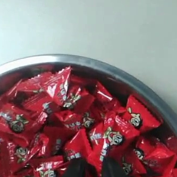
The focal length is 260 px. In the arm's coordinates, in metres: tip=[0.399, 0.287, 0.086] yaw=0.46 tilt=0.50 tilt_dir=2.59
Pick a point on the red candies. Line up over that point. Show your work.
Red candies: at (32, 122)
Spot straight below the gripper: (120, 155)
Offset right in the picture ≈ -0.069 m
Offset up in the picture ≈ 0.024 m
Picture right, in the arm's axes = (cos(yaw), sin(yaw)) = (cos(0.46), sin(0.46)) = (0.896, 0.444)
Picture up, in the arm's axes = (-sin(yaw), cos(yaw)) = (-0.444, 0.896)
Move = offset right × picture right + offset up × picture up = -0.069 × (0.896, 0.444) + 0.024 × (-0.444, 0.896) = (-0.072, -0.009) m
New position = tip + move = (0.399, 0.287) + (-0.072, -0.009) = (0.327, 0.278) m
Distance to move = √((-0.072)² + (-0.009)²) = 0.073 m
Lined up already (within 0.02 m)? 0.073 ≥ 0.02, so no
